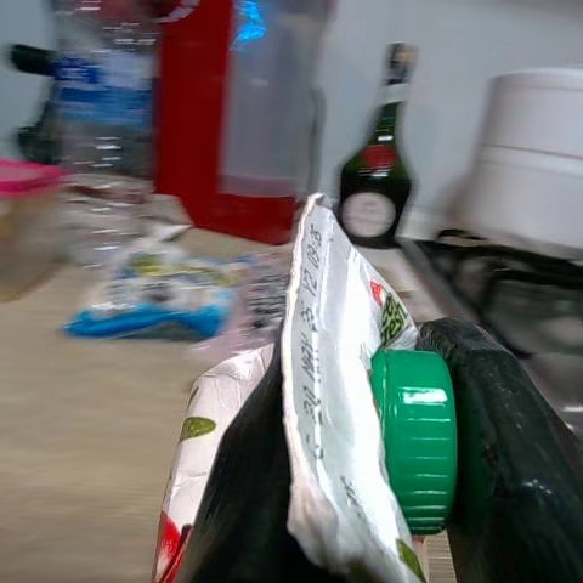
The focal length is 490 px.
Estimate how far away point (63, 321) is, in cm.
24.6
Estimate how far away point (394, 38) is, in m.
0.619
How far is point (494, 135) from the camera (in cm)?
51.3
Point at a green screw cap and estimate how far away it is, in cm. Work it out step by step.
Location: (415, 441)
Edges: (405, 350), (439, 533)
Size in the image = sqrt((439 - 405)^2 + (533 - 350)^2) = 186 px
Physical size: about 2.6 cm
Distance = focal length * physical size / size in the image = 490 * 2.6 / 186 = 6.8 cm
